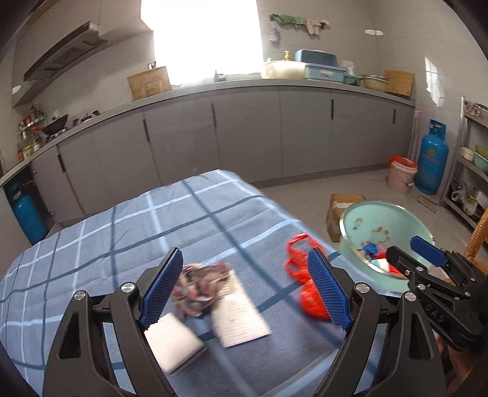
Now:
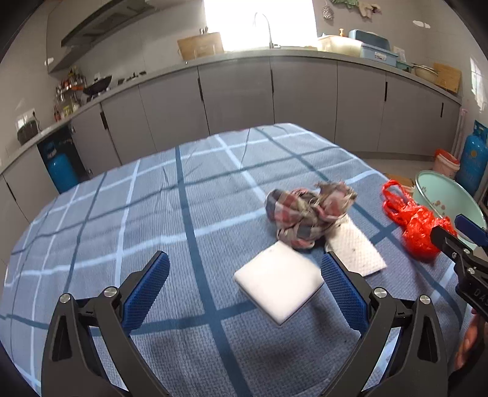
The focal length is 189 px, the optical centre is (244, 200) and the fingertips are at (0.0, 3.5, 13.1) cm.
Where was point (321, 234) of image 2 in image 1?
[205, 306]
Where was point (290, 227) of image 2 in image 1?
[181, 299]
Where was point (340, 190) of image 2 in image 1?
[215, 270]
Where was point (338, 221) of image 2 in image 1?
[222, 294]
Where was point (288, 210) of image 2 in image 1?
[176, 286]
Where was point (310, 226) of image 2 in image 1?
[192, 301]
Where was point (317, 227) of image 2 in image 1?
[197, 302]
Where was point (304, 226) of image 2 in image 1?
[189, 300]
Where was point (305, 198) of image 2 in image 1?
[191, 275]
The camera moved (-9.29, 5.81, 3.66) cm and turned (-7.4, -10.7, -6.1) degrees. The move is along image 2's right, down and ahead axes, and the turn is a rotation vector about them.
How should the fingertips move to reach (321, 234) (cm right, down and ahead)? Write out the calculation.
Same point in image 1: (205, 306)
Lens distortion: too large to triangulate
Estimated depth ≈ 16.2 cm
Right of the camera ≈ 7.1 cm
Down from the camera ≈ 3.1 cm
Offset = (right, down, depth) − fingertips = (7.1, 3.1, 16.2) − (0.0, 3.5, 13.1) = (7.1, -0.4, 3.1) cm
Would closing now pinch that exact spot? no
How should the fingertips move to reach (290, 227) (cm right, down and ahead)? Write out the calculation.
Same point in image 1: (181, 299)
Lens distortion: too large to triangulate
Estimated depth ≈ 17.9 cm
Right of the camera = (x − centre x) × depth / focal length = (290 − 244) × 17.9 / 189 = 4.4 cm
Down from the camera = (y − centre y) × depth / focal length = (227 − 200) × 17.9 / 189 = 2.6 cm
Offset = (right, down, depth) − fingertips = (4.4, 2.6, 17.9) − (0.0, 3.5, 13.1) = (4.4, -0.9, 4.8) cm
Would closing now pinch that exact spot? no
